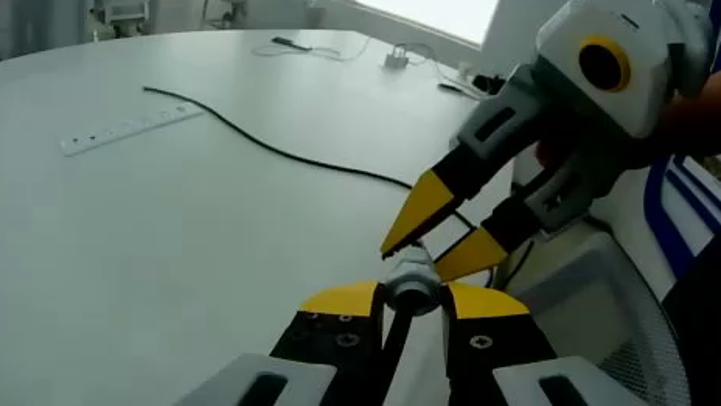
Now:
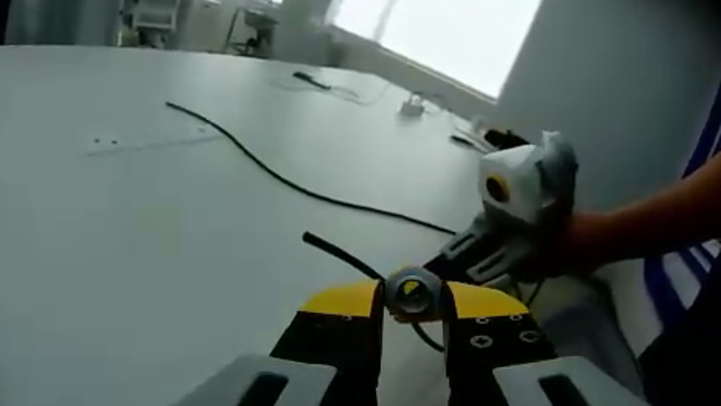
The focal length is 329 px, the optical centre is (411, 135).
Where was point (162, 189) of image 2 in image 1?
[146, 177]
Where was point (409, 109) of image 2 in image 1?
[393, 62]
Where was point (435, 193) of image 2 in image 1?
[428, 144]
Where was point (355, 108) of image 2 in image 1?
[337, 65]
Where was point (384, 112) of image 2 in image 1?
[368, 67]
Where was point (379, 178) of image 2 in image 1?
[370, 133]
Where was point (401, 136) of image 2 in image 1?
[387, 89]
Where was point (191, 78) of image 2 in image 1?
[168, 59]
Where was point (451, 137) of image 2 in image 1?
[439, 86]
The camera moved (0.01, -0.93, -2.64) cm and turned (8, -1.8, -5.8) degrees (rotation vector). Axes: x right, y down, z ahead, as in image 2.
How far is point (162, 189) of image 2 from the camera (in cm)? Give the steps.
Match in image 1: (146, 177)
Lens distortion: too large to triangulate
Estimated depth ≈ 36.6 cm
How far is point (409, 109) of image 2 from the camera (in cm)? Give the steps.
Match in image 1: (393, 62)
Lens distortion: small
Without the rotation = (393, 62) rotated by (-8, 1.8, 5.8) degrees = (409, 108)
Disparity in y = 108 - 109 = -1 px, too small to triangulate
Estimated depth ≈ 154.5 cm
